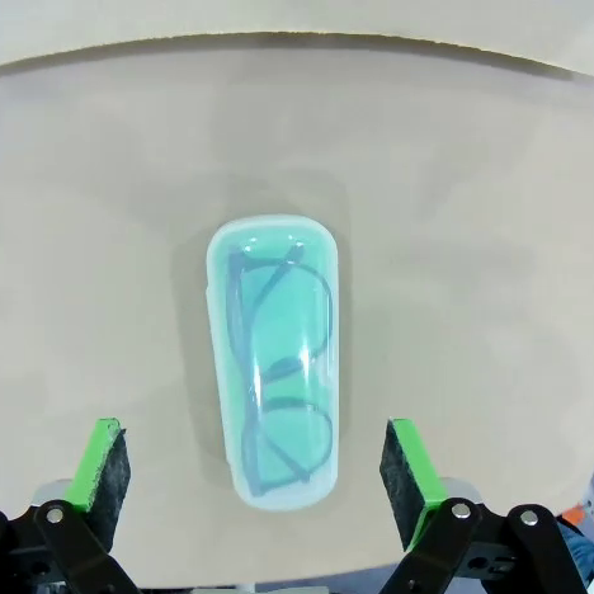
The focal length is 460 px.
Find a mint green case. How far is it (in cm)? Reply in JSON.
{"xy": [272, 265], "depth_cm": 20.4}
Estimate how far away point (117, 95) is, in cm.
19.0
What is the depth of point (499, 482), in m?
0.30
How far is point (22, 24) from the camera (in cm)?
14.9
